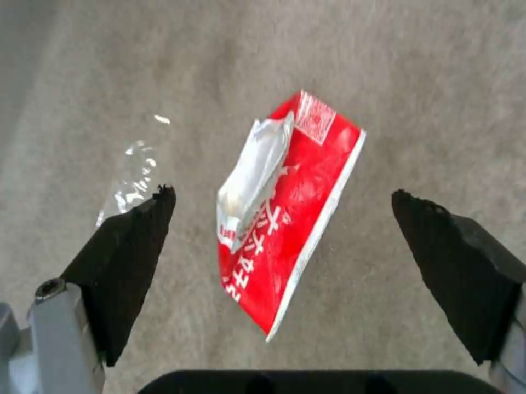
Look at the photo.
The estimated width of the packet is 0.10 m.
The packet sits 0.23 m from the camera.
